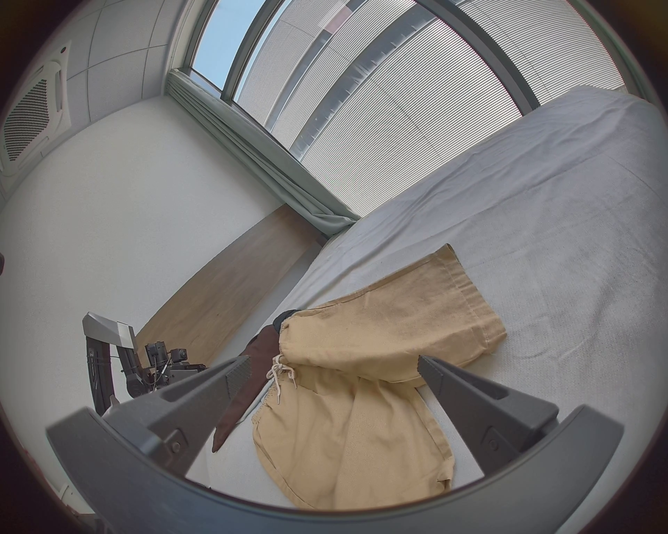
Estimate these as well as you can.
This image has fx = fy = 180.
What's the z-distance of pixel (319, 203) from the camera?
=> approximately 1.261 metres
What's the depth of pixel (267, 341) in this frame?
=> approximately 0.547 metres
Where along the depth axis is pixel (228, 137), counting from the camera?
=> approximately 1.121 metres
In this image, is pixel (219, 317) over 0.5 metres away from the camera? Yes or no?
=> yes
